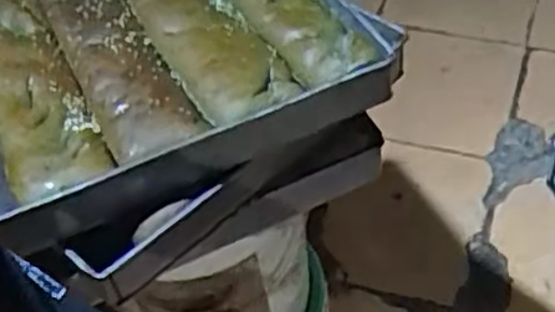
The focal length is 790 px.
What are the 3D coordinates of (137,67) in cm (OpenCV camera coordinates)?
(-13.8, -8.7, 77.5)

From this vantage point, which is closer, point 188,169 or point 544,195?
point 188,169

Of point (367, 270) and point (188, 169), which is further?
point (367, 270)

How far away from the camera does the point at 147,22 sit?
845 mm

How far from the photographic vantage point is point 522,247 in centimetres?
158.8

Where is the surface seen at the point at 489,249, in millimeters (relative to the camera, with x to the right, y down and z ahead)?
(446, 196, 1652)

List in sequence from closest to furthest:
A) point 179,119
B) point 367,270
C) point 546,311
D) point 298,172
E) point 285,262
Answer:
point 179,119
point 298,172
point 285,262
point 546,311
point 367,270

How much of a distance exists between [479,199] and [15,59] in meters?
1.303

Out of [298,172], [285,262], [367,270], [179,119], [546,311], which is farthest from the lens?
[367,270]

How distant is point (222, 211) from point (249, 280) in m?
0.255

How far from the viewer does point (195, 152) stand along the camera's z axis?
2.265 ft

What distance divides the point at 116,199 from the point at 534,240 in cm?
108.1

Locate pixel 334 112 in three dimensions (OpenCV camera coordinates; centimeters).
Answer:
(5.3, -4.1, 73.7)

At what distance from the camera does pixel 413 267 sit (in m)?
1.721

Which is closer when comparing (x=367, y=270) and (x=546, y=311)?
(x=546, y=311)

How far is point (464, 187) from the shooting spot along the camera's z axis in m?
1.869

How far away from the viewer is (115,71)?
2.534ft

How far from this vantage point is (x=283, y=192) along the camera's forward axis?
0.808 meters

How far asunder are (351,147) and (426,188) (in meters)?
1.113

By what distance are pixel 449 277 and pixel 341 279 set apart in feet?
0.751

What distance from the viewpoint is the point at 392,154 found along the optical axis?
1947 millimetres

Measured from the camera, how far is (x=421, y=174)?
190.1 centimetres

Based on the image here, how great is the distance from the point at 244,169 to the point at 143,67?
0.146 meters
